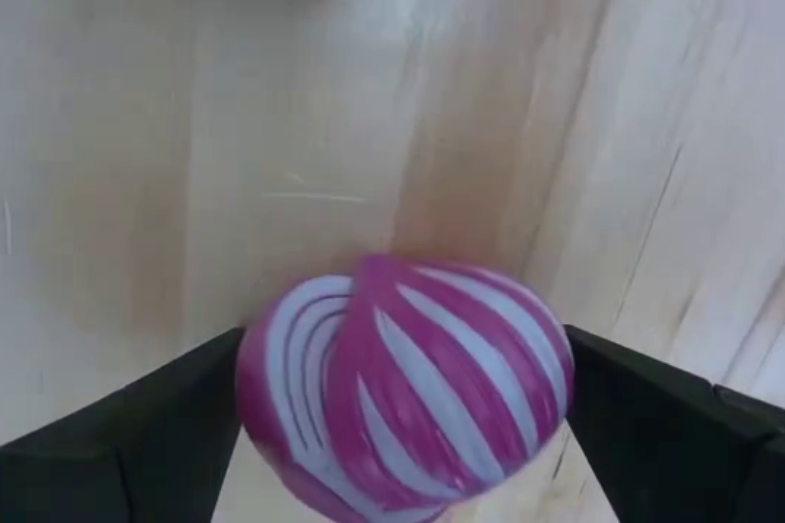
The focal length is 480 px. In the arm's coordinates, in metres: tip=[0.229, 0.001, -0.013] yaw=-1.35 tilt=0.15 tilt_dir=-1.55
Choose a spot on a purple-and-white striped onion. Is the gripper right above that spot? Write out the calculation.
Purple-and-white striped onion: at (401, 390)
Going straight down, the gripper lands at: (401, 344)
Gap right in the image ≈ -0.008 m
Gap up in the image ≈ 0.010 m (measured in the arm's xy plane; from this camera angle, the point appears below the landing spot)
Image right, in the arm's axes = (cos(yaw), sin(yaw)) = (cos(-1.35), sin(-1.35)) = (0.219, -0.976)
Image up, in the arm's axes = (-sin(yaw), cos(yaw)) = (0.976, 0.219)
Move = gap right · image right + gap up · image up = -0.008 · (0.219, -0.976) + 0.010 · (0.976, 0.219) = (0.008, 0.010) m
Target = tip + move = (0.229, 0.001) + (0.008, 0.010) = (0.237, 0.011) m
Distance to move = √(0.008² + 0.010²) = 0.013 m
Lined up (within 0.02 m)? 0.013 < 0.02, so yes
